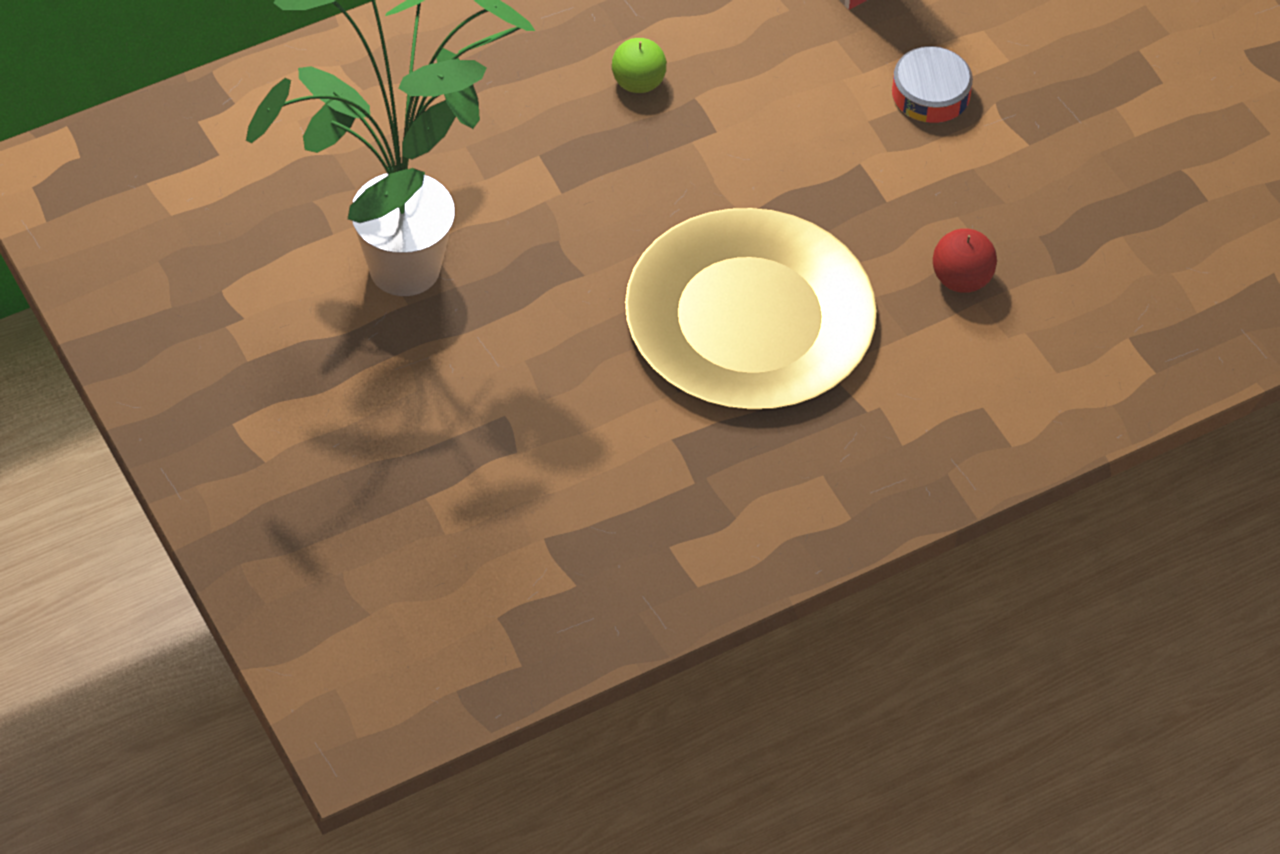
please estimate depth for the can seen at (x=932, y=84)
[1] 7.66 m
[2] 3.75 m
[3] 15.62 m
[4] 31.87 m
2

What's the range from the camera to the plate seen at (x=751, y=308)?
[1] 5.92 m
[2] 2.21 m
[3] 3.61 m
3

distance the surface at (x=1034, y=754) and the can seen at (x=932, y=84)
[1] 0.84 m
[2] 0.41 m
1

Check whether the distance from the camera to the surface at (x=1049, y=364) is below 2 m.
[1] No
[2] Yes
1

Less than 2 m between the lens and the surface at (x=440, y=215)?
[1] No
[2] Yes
1

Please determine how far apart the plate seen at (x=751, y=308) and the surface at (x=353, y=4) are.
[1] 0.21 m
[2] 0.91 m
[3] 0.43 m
2

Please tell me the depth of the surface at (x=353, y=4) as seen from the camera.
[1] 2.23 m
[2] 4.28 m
2

